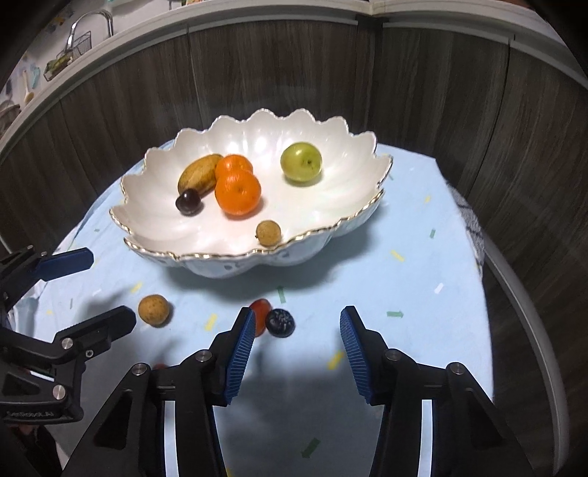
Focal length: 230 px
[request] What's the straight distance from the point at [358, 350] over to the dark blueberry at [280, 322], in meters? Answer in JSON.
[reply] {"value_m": 0.073}
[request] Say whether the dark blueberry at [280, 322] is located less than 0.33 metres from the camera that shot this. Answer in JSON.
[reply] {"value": true}
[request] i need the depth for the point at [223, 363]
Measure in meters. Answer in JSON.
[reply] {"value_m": 0.075}
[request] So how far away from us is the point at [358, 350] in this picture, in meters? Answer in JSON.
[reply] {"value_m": 0.086}
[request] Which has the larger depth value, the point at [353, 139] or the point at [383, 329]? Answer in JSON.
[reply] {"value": "point at [353, 139]"}
